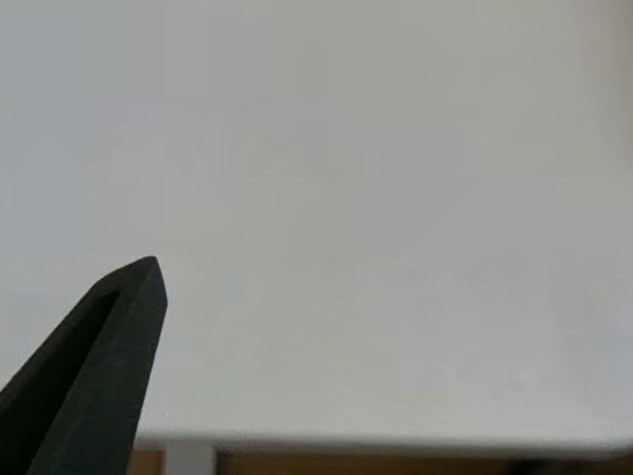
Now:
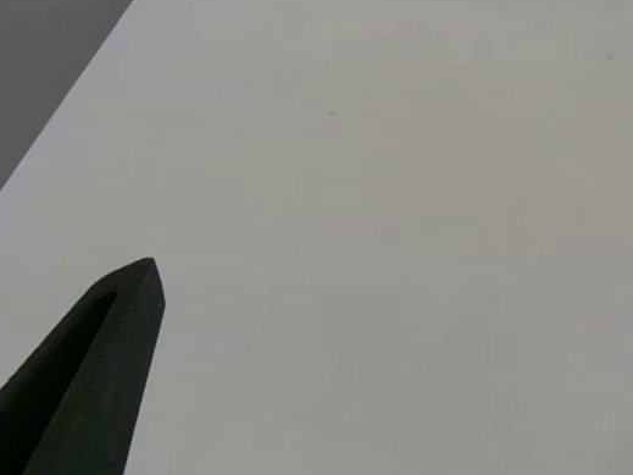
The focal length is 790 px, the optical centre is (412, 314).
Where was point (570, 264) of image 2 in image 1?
[438, 74]
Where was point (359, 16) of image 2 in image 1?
out of view
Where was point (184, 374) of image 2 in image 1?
[67, 185]
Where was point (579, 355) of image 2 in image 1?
[439, 169]
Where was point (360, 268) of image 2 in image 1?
[235, 73]
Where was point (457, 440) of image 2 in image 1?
[325, 250]
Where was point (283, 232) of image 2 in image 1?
[155, 31]
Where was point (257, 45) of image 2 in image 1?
out of view
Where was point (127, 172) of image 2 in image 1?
out of view
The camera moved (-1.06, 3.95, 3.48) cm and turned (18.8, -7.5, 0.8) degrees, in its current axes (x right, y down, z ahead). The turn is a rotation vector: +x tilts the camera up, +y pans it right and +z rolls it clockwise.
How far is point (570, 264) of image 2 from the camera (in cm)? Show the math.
Same point in image 1: (438, 74)
Lens distortion: small
Without the rotation = (438, 74) rotated by (-18.8, 7.5, -0.8) degrees = (539, 338)
Parallax in y = 338 − 264 = 74 px
Pixels from centre = 338 − 314 = 24 px
Depth = (focal length × move down − pixels from centre × move ahead) / parallax = (790 × 3.95 − 24 × 3.48) / 74 = (3120.5 − 83.52) / 74 = 3036.98 / 74 = 41.0 cm
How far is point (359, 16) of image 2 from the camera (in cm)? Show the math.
Same point in image 1: out of view, so can't triangulate
Depth ≈ 60.0 cm
